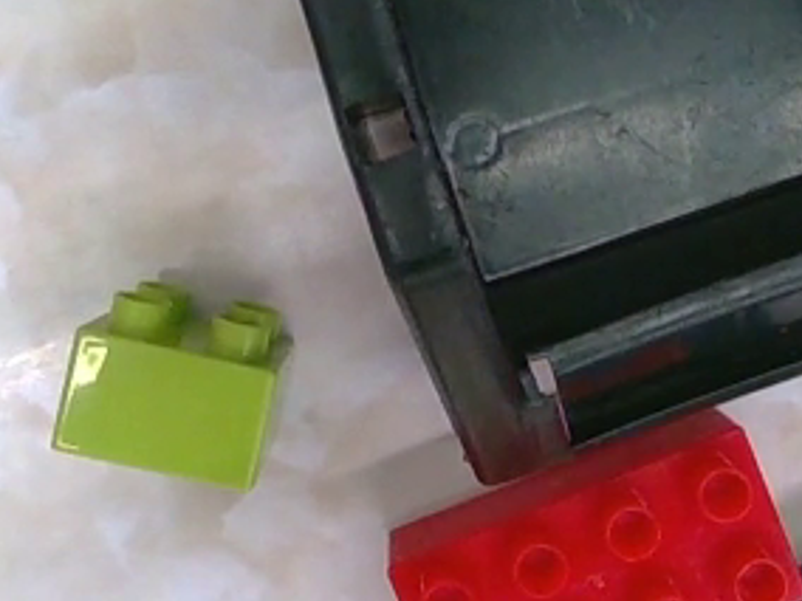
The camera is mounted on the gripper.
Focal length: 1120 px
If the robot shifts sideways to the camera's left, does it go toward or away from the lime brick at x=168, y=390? Toward
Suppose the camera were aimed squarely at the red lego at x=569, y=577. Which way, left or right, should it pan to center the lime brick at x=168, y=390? Left
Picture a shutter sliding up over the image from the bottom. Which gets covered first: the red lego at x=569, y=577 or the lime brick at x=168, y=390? The red lego
